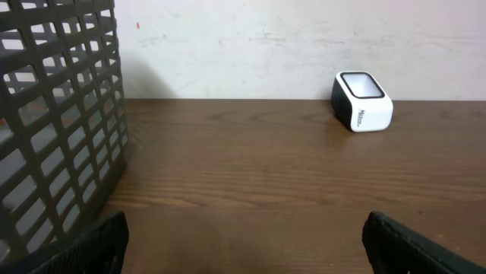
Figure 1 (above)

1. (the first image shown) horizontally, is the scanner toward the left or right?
right
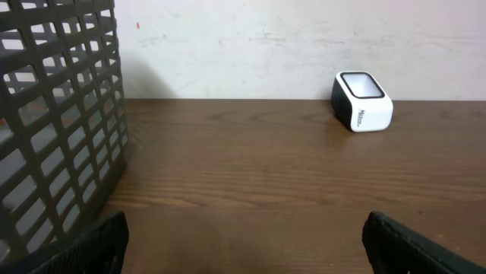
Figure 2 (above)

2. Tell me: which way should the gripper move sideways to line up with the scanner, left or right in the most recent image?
right
